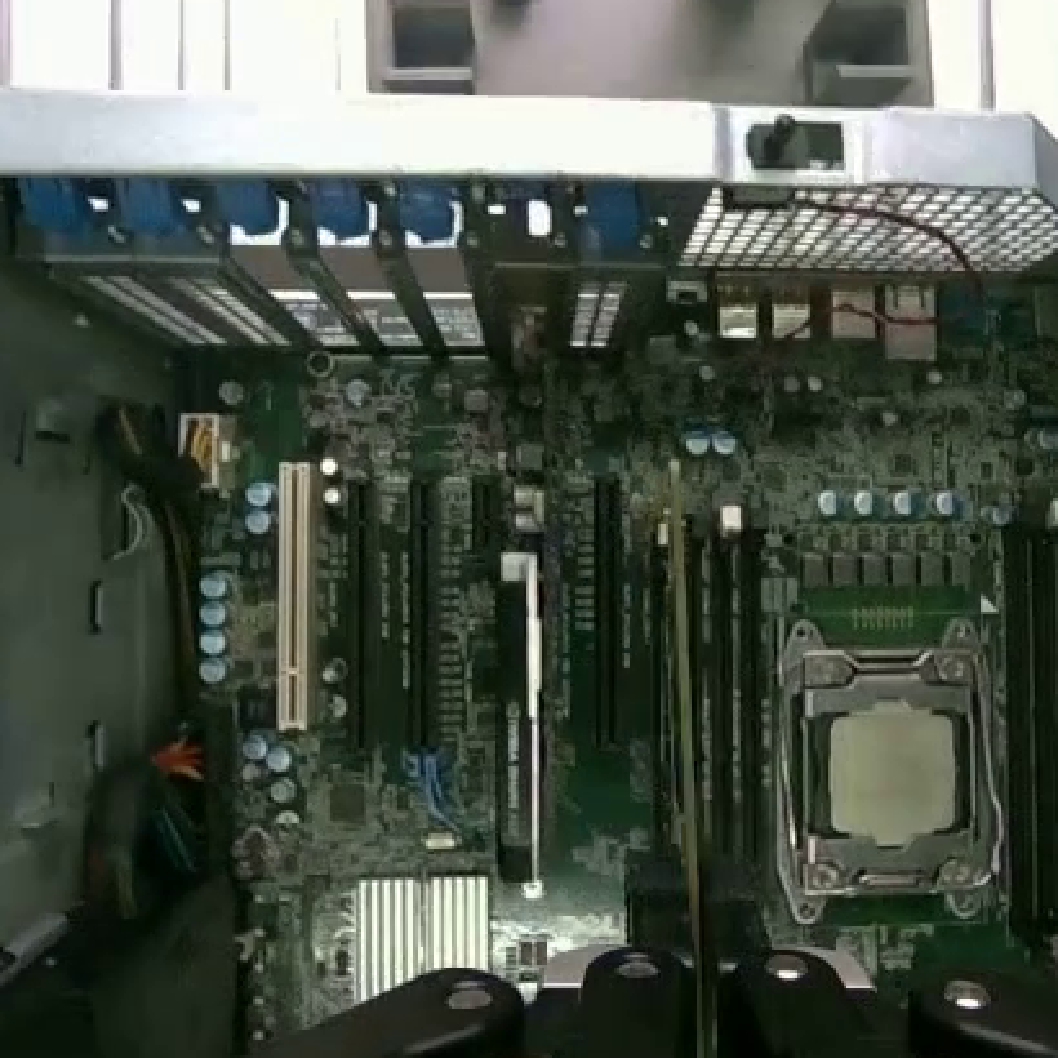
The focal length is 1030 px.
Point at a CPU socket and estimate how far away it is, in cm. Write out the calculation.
Location: (891, 814)
Opposite edges: (884, 652), (890, 894)
Size in pixels = √((890 − 884)² + (894 − 652)²) = 242 px
Real size ≈ 8.2 cm
Depth = focal length × real size ÷ size in pixels = 1030 × 8.2 ÷ 242 = 34.9 cm
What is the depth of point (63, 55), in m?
0.36
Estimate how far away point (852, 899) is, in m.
0.35
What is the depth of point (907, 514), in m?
0.35
